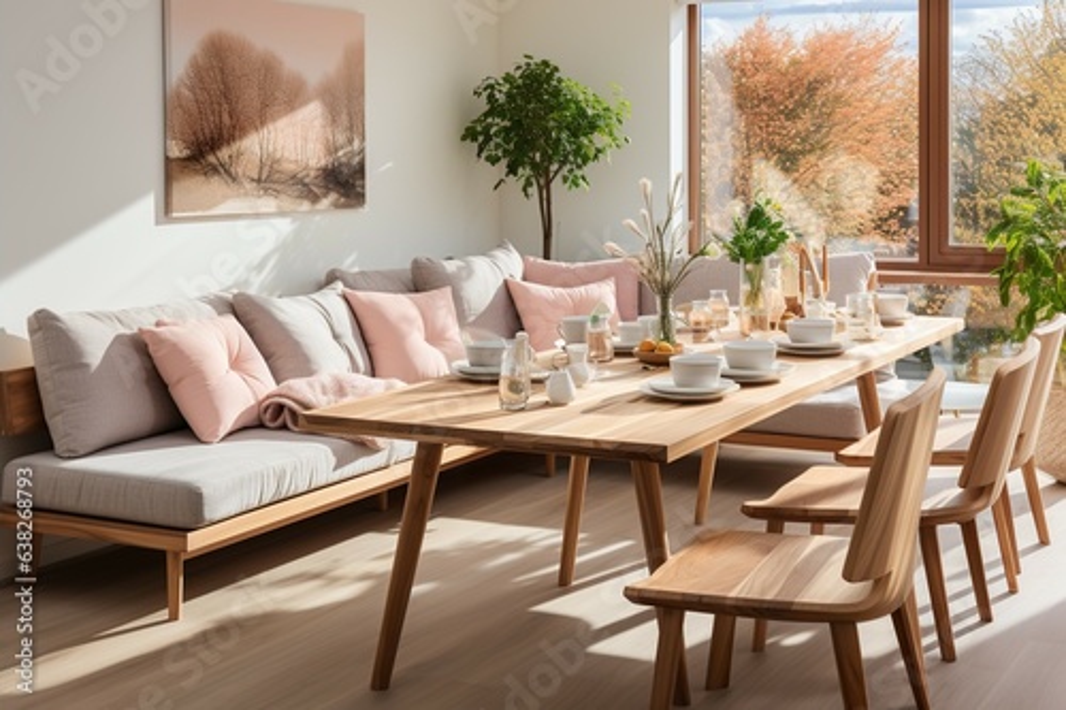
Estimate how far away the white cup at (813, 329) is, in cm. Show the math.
Endpoints: (786, 330), (835, 330)
Real span ~ 14.0 cm
Apparent span = 835 - 786 = 49 px
Focal length ~ 1460 px
Depth = focal length * real span / apparent span = 1460 * 14.0 / 49 = 417.1 cm
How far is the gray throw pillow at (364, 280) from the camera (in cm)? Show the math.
Endpoints: (324, 280), (412, 280)
Real span ~ 35.8 cm
Apparent span = 412 - 324 = 88 px
Depth = focal length * real span / apparent span = 1460 * 35.8 / 88 = 594.0 cm
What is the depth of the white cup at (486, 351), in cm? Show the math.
Endpoints: (465, 347), (506, 347)
Real span ~ 10.3 cm
Apparent span = 506 - 465 = 41 px
Depth = focal length * real span / apparent span = 1460 * 10.3 / 41 = 366.8 cm
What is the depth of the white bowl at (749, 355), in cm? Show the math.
Endpoints: (724, 355), (776, 355)
Real span ~ 13.1 cm
Apparent span = 776 - 724 = 52 px
Depth = focal length * real span / apparent span = 1460 * 13.1 / 52 = 367.8 cm
